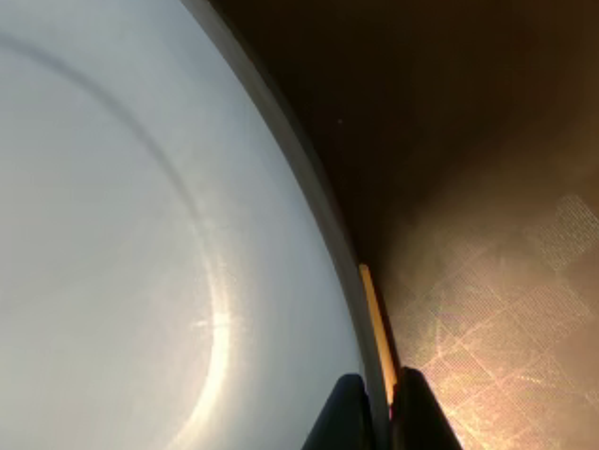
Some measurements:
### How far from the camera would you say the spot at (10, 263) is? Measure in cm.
15.1 cm.

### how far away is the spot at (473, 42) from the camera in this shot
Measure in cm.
10.8 cm.

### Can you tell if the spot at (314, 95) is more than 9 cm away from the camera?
Yes.

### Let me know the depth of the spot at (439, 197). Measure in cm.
12.0 cm.

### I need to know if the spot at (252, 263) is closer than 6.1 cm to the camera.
No.

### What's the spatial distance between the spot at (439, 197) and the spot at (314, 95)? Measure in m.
0.032 m.

